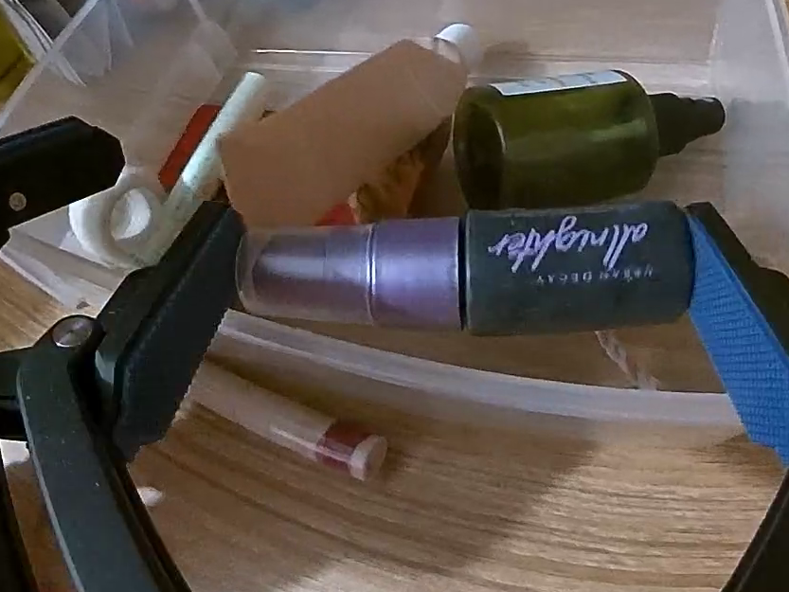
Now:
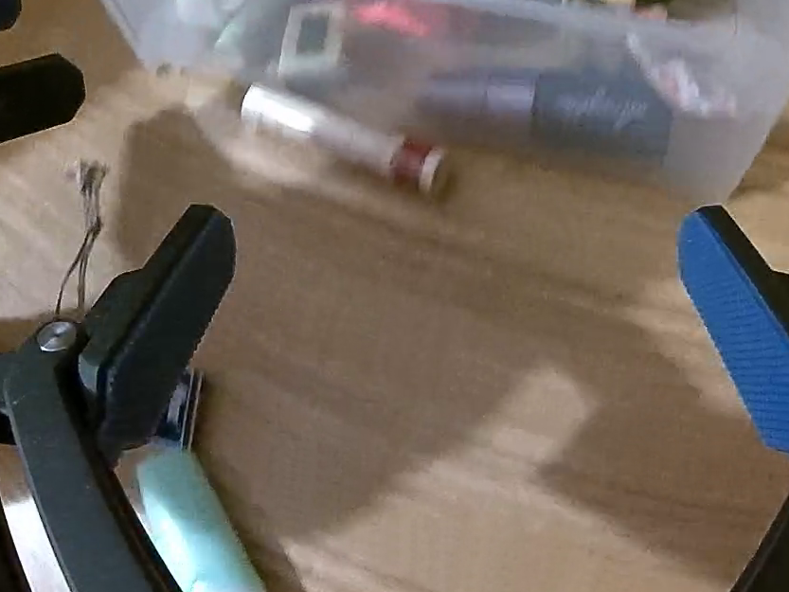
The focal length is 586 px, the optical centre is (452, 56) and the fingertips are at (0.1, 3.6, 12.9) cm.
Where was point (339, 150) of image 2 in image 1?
[262, 434]
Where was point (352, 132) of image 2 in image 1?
[274, 412]
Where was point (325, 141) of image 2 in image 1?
[246, 425]
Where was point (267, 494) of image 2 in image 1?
out of view
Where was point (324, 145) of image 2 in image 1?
[245, 429]
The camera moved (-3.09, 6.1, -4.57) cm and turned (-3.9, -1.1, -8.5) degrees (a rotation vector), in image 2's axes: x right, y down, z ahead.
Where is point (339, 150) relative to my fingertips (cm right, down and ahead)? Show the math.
Same point in image 1: (262, 434)
Lens distortion: too large to triangulate
Depth ≈ 20.0 cm
Right of the camera = (x - centre x) · depth / focal length = (339 - 452) · 20.0 / 586 = -3.9 cm
Down from the camera = (y - centre y) · depth / focal length = (150 - 56) · 20.0 / 586 = 3.2 cm
Offset = (right, down, depth) - fingertips = (-3.9, 3.2, 20.0) - (0.1, 3.6, 12.9) = (-4.0, -0.4, 7.1) cm
Is that point where the fingertips would close? no
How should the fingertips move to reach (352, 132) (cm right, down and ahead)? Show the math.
Same point in image 1: (274, 412)
Lens distortion: too large to triangulate
Depth ≈ 19.8 cm
Right of the camera = (x - centre x) · depth / focal length = (352 - 452) · 19.8 / 586 = -3.4 cm
Down from the camera = (y - centre y) · depth / focal length = (132 - 56) · 19.8 / 586 = 2.6 cm
Offset = (right, down, depth) - fingertips = (-3.4, 2.6, 19.8) - (0.1, 3.6, 12.9) = (-3.5, -1.0, 6.9) cm
Is that point where the fingertips would close? no
